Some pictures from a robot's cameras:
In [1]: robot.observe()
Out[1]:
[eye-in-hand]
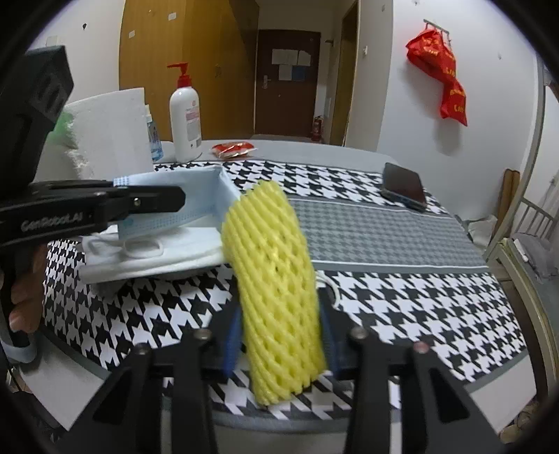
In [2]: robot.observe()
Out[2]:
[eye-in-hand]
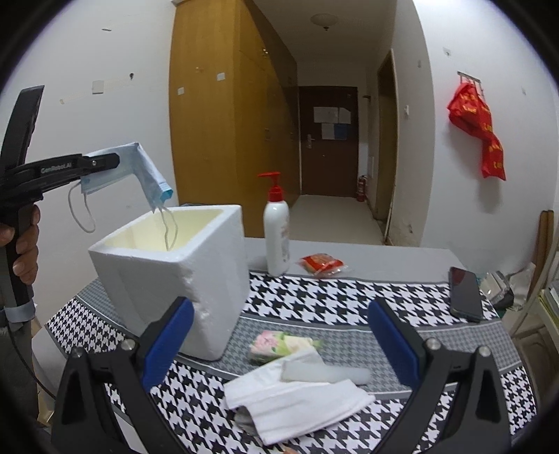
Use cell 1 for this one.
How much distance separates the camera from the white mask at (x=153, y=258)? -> 122 millimetres
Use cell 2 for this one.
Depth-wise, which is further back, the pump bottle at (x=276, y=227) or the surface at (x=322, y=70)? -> the surface at (x=322, y=70)
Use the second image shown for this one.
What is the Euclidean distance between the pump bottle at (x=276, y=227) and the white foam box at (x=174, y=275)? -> 227 millimetres
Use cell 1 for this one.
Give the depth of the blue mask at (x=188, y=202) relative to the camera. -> 151 millimetres
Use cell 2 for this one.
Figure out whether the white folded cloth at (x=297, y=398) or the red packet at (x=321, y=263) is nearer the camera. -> the white folded cloth
